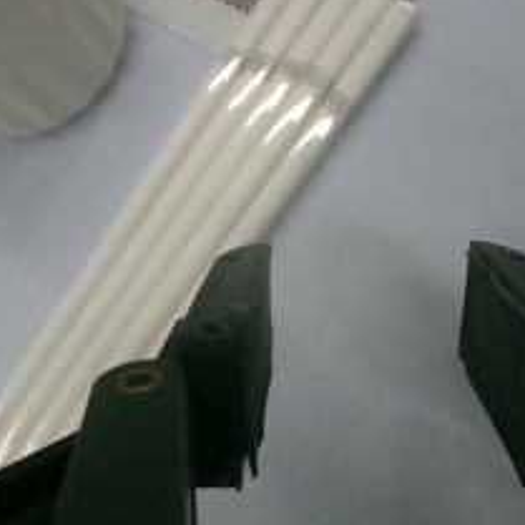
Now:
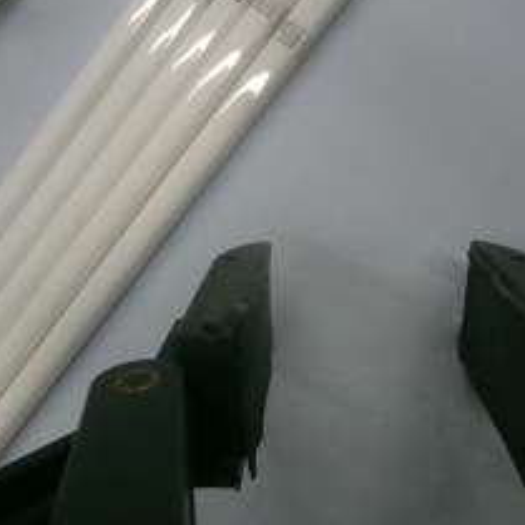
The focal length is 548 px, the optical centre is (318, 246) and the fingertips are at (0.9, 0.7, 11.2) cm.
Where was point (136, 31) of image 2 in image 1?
[209, 106]
